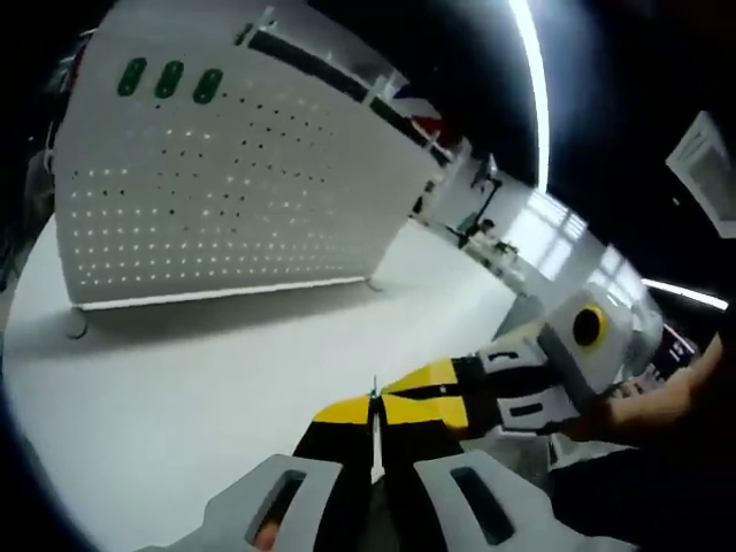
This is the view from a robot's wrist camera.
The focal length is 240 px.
depth of the white table at pixel x=173, y=380 (cm)	21.3
deeper object, the surface at x=329, y=317 vs the surface at x=292, y=128	surface at x=329, y=317
camera-to-surface at x=275, y=117 distance (cm)	25.0
camera range to the surface at x=539, y=389 (cm)	13.1
